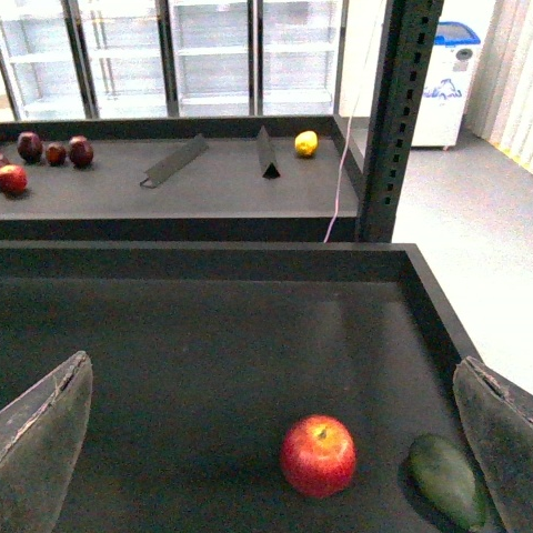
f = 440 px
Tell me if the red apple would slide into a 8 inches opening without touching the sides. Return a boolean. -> true
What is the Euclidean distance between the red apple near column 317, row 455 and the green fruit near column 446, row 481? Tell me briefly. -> 5.3 inches
